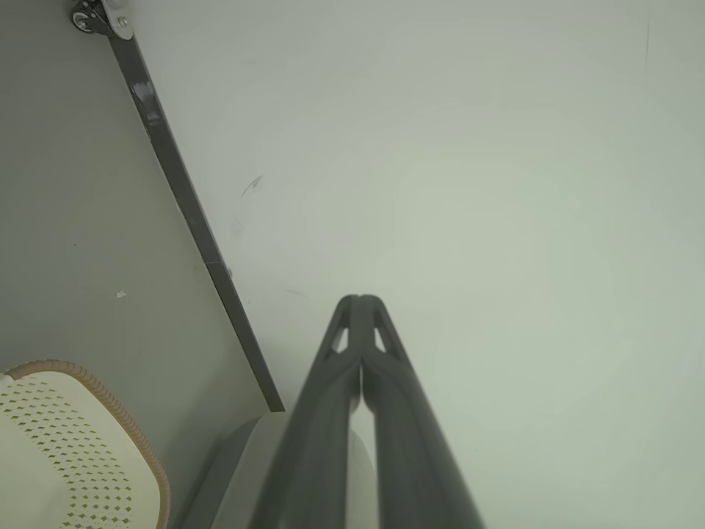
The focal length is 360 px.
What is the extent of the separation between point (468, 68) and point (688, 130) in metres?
0.358

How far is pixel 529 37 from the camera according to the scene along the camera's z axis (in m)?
0.515

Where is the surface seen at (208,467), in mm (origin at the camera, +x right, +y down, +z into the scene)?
(-303, 430, 760)

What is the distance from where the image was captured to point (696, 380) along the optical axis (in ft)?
2.455

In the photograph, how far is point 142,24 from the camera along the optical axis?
22.69 inches

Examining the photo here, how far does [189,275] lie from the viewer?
2.494 feet

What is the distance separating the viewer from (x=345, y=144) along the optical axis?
646 millimetres

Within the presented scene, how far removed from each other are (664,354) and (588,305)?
0.732 ft

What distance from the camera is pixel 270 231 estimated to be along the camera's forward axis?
2.488 feet

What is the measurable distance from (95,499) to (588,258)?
85.1 centimetres

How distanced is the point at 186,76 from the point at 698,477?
1.592 meters

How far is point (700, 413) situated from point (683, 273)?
1.430 feet

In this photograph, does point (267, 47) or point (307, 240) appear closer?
point (267, 47)

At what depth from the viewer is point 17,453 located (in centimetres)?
40.5

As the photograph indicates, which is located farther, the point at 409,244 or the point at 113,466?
the point at 409,244

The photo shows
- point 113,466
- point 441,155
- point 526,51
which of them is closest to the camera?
point 113,466

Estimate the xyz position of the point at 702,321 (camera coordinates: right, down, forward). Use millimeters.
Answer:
(703, 115, 668)

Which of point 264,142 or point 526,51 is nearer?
point 526,51

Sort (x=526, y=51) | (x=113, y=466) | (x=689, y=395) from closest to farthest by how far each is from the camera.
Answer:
(x=113, y=466), (x=526, y=51), (x=689, y=395)

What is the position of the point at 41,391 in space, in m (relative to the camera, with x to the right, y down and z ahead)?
(-0.319, 0.131, 0.365)

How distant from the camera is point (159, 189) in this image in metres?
0.699

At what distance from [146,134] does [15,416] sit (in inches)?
19.70

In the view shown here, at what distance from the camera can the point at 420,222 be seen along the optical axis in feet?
2.323
